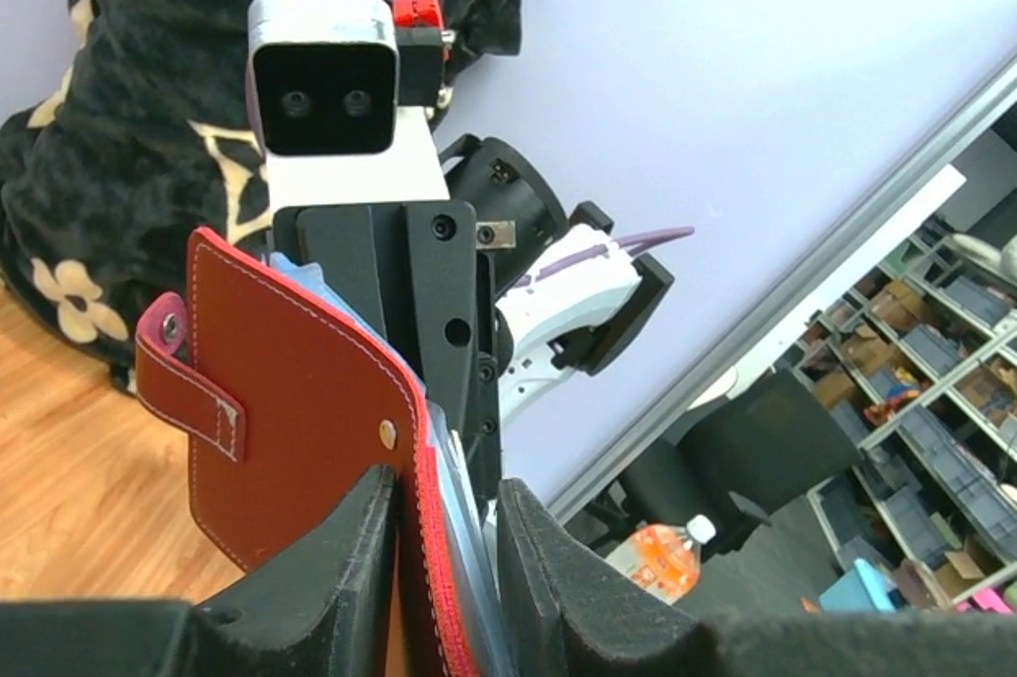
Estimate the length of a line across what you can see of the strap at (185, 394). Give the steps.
Actual size ≈ 3.8 cm
Edge pixels: (143, 317), (215, 448)
Apparent size = √((215 - 143)² + (448 - 317)²) = 149 px
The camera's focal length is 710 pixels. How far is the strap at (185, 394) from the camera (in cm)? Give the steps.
Distance = focal length × actual size / apparent size = 710 × 3.8 / 149 = 18.1 cm
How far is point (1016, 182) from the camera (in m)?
5.286
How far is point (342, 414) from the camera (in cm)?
15.2
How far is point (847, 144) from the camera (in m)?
0.738
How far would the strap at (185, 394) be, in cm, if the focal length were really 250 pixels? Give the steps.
Distance = focal length × actual size / apparent size = 250 × 3.8 / 149 = 6.4 cm
